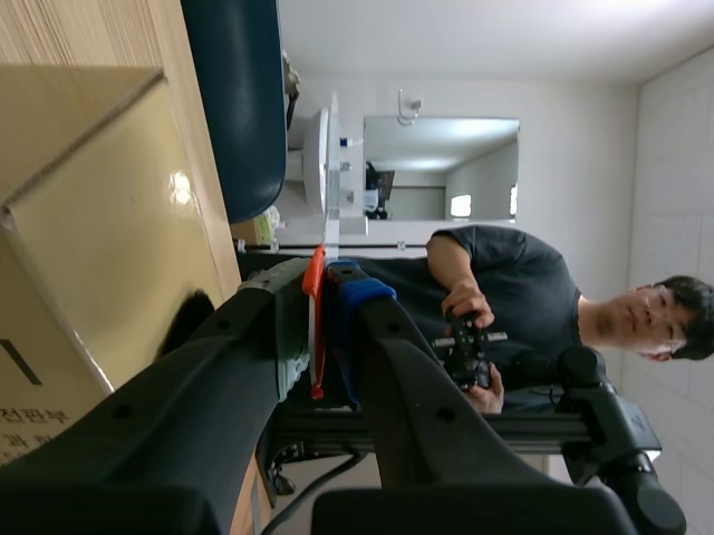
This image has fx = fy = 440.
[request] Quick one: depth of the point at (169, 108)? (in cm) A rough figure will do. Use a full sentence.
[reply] The distance between the lens and the point at (169, 108) is 16 centimeters.
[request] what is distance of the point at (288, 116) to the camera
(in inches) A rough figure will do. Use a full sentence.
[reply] From the lens, the point at (288, 116) is about 100 inches away.
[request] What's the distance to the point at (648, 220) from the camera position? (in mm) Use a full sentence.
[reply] The point at (648, 220) sits 2483 millimeters from the camera.
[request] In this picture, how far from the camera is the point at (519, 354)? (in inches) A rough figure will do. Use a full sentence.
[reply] In this image, the depth of the point at (519, 354) is roughly 40 inches.
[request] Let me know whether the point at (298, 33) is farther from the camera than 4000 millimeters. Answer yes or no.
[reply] no
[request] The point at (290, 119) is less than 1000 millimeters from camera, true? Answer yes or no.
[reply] no
